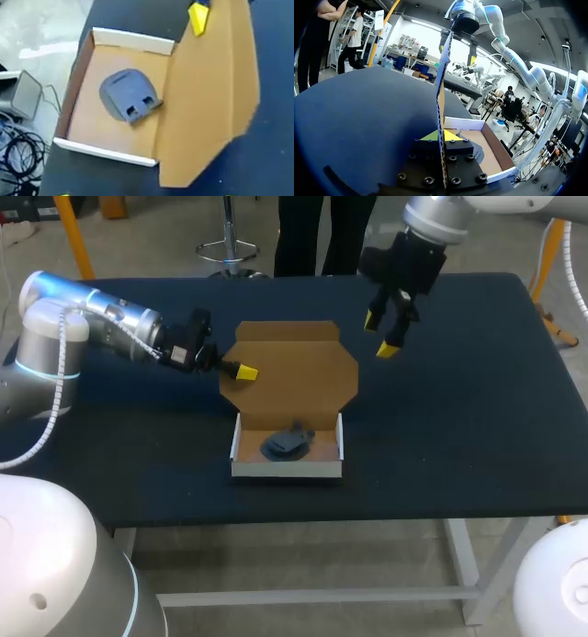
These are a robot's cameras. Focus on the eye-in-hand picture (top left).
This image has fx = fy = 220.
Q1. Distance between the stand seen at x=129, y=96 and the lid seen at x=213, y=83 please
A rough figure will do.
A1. 17 centimetres

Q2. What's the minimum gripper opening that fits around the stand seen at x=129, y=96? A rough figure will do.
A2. 8 centimetres

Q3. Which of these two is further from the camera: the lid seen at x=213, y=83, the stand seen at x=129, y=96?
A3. the stand

